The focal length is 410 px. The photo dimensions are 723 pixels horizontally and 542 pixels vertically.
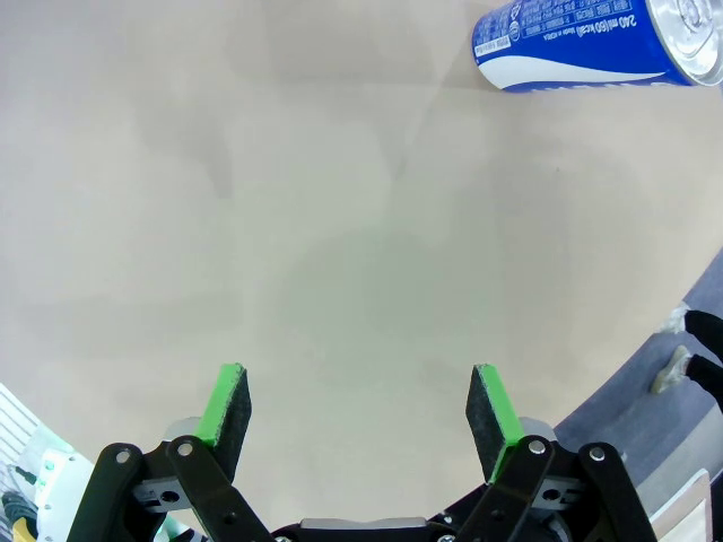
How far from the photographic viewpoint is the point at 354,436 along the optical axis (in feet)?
0.898

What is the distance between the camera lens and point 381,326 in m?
0.246

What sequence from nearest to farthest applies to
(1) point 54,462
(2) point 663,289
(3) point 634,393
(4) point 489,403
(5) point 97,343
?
(4) point 489,403, (5) point 97,343, (2) point 663,289, (1) point 54,462, (3) point 634,393

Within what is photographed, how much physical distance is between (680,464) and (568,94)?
3.058m

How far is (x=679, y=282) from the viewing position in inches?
11.06

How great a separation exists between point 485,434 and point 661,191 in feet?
0.853

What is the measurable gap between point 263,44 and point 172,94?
54 millimetres

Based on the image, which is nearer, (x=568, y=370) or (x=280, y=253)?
(x=280, y=253)

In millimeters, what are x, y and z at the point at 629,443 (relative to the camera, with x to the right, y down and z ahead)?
(1451, 892, 1758)

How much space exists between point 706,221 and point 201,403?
430mm

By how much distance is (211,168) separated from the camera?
199 mm

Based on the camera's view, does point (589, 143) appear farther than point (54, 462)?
No

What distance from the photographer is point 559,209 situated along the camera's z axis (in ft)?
0.782

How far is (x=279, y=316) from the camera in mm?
234

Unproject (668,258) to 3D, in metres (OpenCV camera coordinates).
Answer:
(0.251, -0.017, 0.269)

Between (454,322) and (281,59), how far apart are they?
185 millimetres

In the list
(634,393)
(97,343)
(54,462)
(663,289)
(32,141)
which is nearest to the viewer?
(32,141)

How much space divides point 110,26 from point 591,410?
197.6cm

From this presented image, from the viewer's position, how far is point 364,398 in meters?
0.263

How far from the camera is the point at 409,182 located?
218 millimetres

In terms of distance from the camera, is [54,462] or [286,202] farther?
[54,462]

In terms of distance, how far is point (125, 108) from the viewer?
179 mm

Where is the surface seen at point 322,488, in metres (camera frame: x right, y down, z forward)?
(-0.031, 0.163, 0.289)
